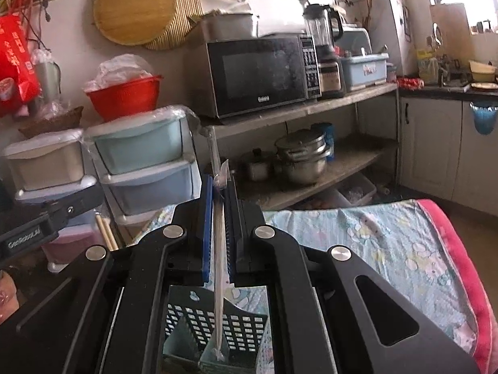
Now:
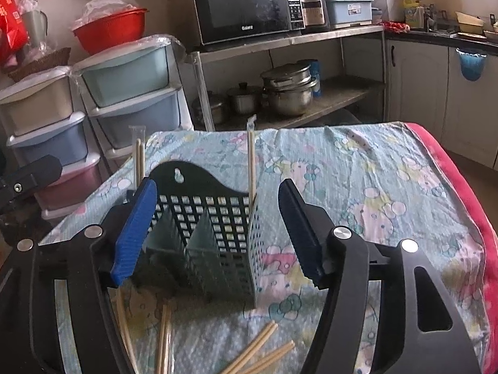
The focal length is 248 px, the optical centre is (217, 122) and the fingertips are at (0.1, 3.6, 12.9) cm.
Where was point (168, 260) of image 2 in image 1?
[183, 364]
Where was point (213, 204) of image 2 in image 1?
[226, 319]
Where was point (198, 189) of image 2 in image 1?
[212, 307]
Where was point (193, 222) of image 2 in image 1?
[207, 330]
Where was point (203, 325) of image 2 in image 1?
out of view
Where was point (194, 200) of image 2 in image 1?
[208, 314]
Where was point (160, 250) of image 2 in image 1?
[174, 356]
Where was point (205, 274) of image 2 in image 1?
out of view
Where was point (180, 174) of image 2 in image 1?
[195, 295]
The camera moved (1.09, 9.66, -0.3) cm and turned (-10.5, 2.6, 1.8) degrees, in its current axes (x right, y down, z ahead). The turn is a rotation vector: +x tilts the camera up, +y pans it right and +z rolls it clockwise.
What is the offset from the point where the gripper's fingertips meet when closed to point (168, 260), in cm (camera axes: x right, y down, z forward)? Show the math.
Match in image 1: (183, 364)
Lens distortion: too large to triangulate
Depth by eye ≈ 23.1 cm
Right of the camera ≈ -5.2 cm
Down from the camera ≈ 14.7 cm
From the fingertips = (right, down, depth) - fingertips = (-5.2, 14.7, 23.1) - (0.1, 3.6, 12.9) = (-5.3, 11.1, 10.2) cm
Between the fingers? no
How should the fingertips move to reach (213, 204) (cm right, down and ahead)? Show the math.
Match in image 1: (226, 319)
Lens distortion: too large to triangulate
Depth by eye ≈ 27.1 cm
Right of the camera ≈ -0.4 cm
Down from the camera ≈ 9.4 cm
From the fingertips = (right, down, depth) - fingertips = (-0.4, 9.4, 27.1) - (0.1, 3.6, 12.9) = (-0.5, 5.8, 14.2) cm
Between the fingers? no
